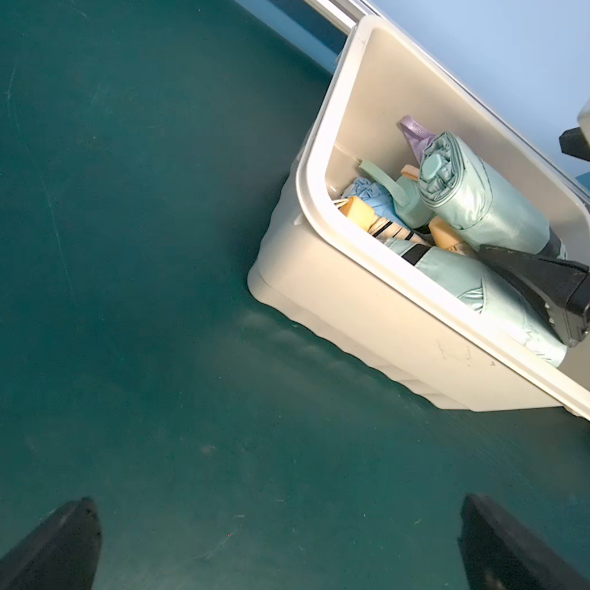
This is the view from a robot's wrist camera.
- Identify whether the box at (360,307) is left or right of the gripper in the image.
- right
- Need the left-right offset of the mint-green umbrella at (483,196) wrt the fingertips. No need to be exact. Write numbers in words.
- thirteen centimetres to the right
- What advance is still needed to bring the fingertips level with the mint-green umbrella at (483,196)? No need to be exact. Write numbers in words.
- seventeen centimetres
- How much farther forward along the gripper's axis is the box at (360,307) than the fingertips? No need to be exact. Write numbers in words.
- sixteen centimetres
